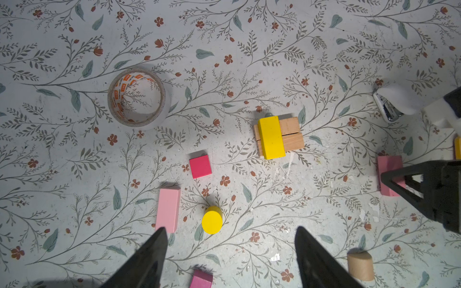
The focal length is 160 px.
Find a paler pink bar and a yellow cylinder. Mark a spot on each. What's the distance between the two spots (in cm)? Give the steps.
Paler pink bar: pixel (170, 195), depth ≈ 24.9 cm
Yellow cylinder: pixel (212, 220), depth ≈ 23.2 cm
Gap across the image ≈ 7.2 cm
Depth gap = 24.9 - 23.2 = 1.7 cm
Straight-line distance = √(gap across the image² + depth gap²) = √(7.2² + 1.7²) = 7.4 cm
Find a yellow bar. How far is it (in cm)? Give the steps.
Location: (268, 124)
Edges: (261, 139), (281, 135)
Span in the image = √((281 - 261)² + (139 - 135)²) = 20 px
True span ≈ 3.2 cm
Distance = focal length × true span / span in the image = 160 × 3.2 / 20 = 25.6 cm
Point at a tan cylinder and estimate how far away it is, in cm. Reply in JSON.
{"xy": [360, 260], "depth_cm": 24.8}
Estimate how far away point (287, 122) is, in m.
0.269
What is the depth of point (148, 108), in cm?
27.7
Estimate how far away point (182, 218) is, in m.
0.260
